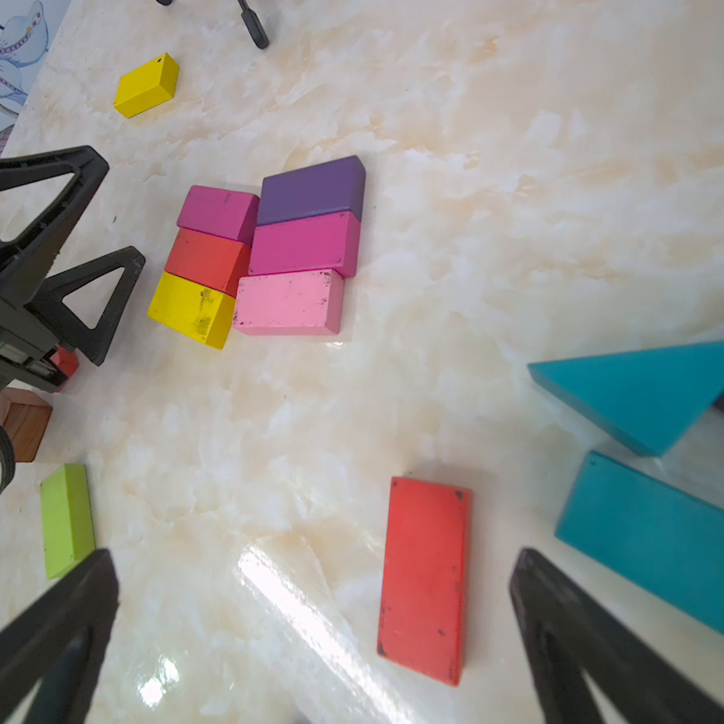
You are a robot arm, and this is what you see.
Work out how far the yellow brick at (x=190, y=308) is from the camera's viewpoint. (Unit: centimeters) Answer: 24.7 cm.
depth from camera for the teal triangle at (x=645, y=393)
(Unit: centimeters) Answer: 11.8 cm.
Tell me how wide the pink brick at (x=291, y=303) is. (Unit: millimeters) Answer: 31 mm.
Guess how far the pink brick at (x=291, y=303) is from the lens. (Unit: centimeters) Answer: 20.9 cm.
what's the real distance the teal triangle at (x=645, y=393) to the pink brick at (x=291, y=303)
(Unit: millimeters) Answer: 145 mm.
